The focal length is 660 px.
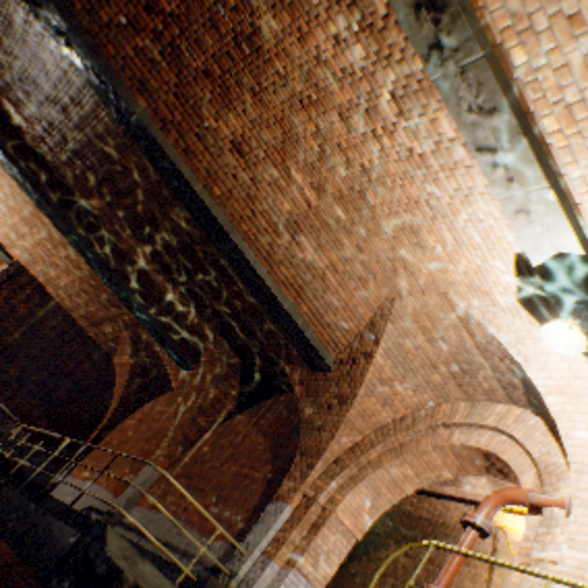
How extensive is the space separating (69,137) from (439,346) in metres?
7.32

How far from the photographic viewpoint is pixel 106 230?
13.2 metres

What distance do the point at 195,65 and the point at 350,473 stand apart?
612cm

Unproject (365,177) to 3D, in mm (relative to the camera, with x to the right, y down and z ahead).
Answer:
(842, -1329, 7915)

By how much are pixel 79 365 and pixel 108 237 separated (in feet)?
20.3

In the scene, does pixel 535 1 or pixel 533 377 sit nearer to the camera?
pixel 535 1

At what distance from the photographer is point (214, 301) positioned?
12758 mm

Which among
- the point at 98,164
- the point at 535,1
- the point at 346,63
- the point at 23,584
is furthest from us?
the point at 98,164

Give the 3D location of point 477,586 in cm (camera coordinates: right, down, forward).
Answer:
(358, 574, 1237)

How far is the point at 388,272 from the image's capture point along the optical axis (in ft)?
29.0

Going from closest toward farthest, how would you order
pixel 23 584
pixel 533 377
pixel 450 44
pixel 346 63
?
pixel 450 44 < pixel 346 63 < pixel 533 377 < pixel 23 584

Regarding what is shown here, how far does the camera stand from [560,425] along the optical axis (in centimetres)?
726

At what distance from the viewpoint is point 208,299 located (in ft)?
42.2

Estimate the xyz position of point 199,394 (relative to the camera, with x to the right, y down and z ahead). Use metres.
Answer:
(-2.06, 2.25, 14.39)

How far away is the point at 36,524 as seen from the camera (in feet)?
31.6

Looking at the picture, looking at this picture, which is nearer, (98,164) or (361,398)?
(361,398)

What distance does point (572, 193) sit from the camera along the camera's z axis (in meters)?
5.94

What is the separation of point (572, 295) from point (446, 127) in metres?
2.04

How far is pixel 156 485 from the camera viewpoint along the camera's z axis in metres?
13.8

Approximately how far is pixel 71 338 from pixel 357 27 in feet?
45.7

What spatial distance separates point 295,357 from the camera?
11491mm

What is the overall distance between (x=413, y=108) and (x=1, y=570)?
326 inches

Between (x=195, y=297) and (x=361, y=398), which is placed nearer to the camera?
(x=361, y=398)
